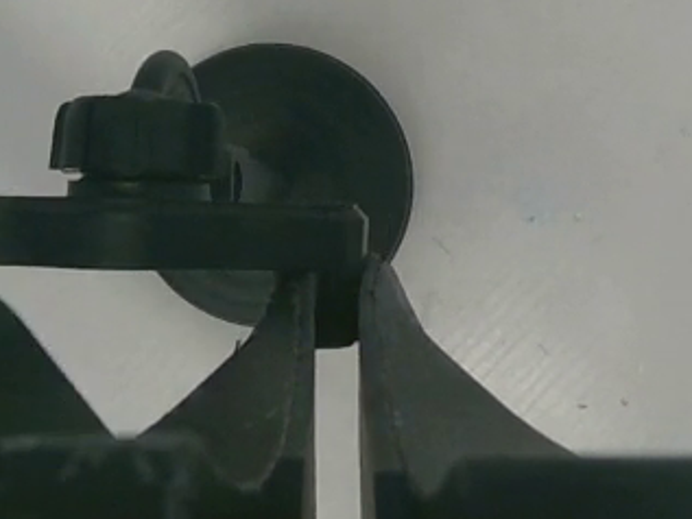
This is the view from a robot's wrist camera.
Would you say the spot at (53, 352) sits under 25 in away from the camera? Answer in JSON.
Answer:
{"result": true}
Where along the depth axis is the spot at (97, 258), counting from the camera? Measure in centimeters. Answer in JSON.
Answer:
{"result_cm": 13.0}
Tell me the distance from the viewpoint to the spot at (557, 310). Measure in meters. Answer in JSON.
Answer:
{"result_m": 0.344}
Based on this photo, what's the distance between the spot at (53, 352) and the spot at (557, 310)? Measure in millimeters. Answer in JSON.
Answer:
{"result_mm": 205}
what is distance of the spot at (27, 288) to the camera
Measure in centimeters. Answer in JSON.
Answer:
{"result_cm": 35.1}
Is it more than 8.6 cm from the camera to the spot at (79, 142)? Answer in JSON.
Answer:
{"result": true}
